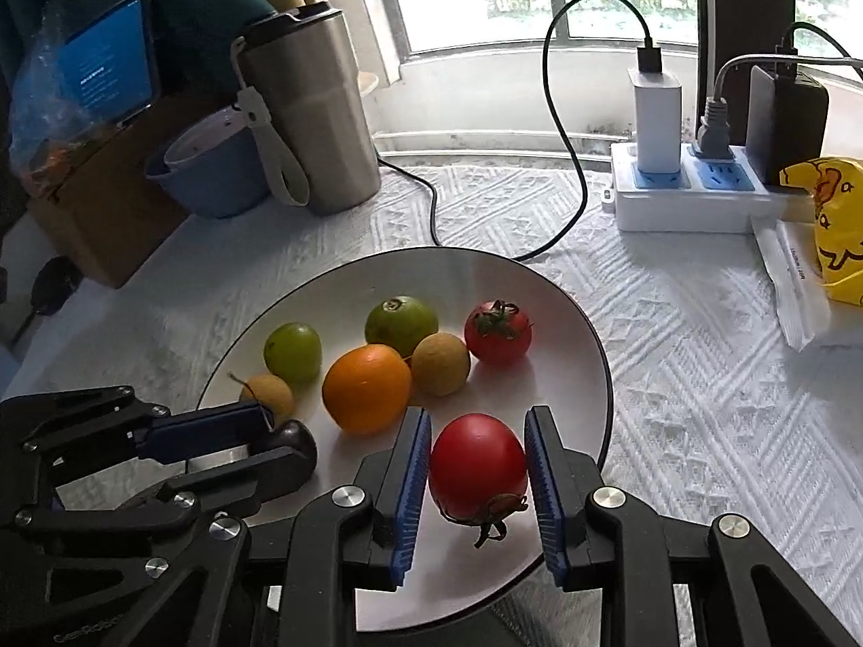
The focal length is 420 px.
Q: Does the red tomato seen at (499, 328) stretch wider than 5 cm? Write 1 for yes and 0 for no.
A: 0
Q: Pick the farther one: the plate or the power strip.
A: power strip
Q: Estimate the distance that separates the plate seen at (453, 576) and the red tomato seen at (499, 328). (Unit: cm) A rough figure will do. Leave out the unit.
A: 9
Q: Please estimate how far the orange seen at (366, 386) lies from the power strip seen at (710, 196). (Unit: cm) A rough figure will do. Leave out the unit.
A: 20
